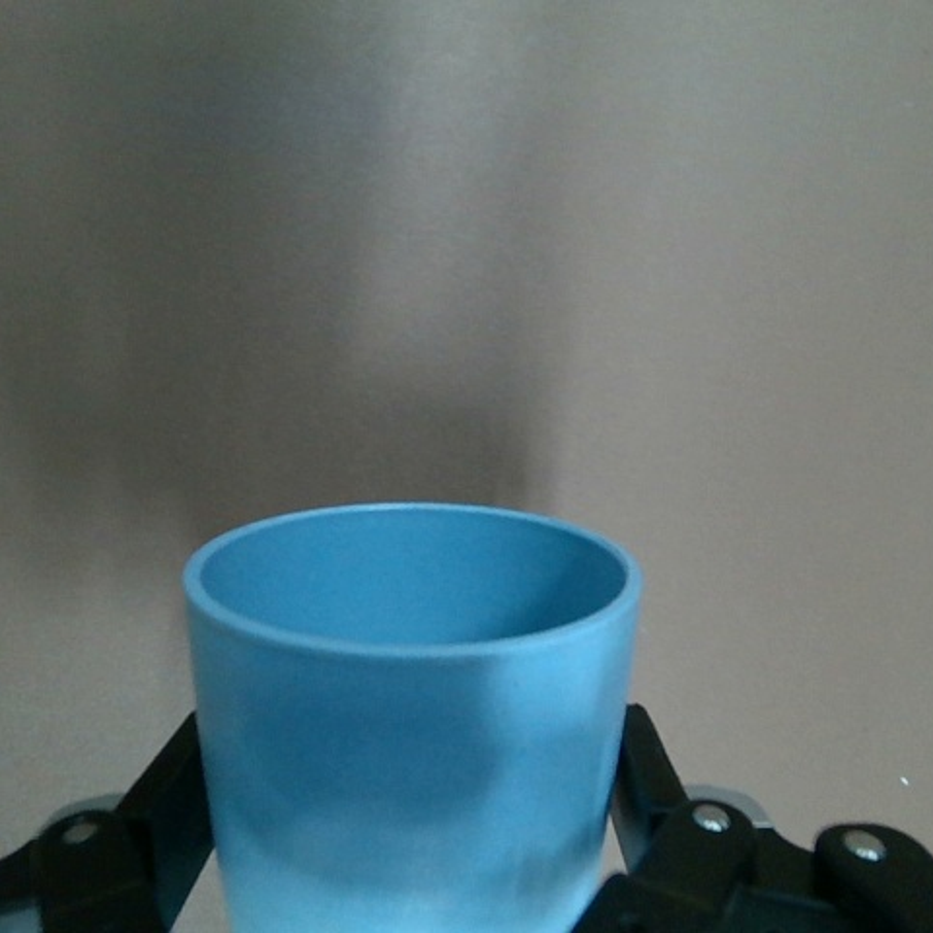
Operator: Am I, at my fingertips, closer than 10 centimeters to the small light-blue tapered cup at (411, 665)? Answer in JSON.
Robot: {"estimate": true}
